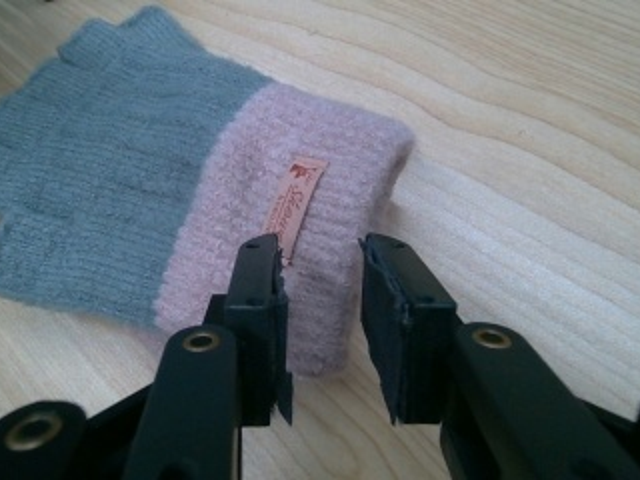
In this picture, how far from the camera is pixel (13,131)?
about 15.5 centimetres

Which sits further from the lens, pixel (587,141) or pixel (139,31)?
pixel (139,31)

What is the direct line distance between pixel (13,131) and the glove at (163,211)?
about 7.3 centimetres

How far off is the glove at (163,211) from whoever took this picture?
about 14.1 centimetres

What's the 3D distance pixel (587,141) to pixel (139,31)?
about 18.0 centimetres

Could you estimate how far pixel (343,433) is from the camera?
about 12.7 centimetres

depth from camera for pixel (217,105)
about 15.1 centimetres

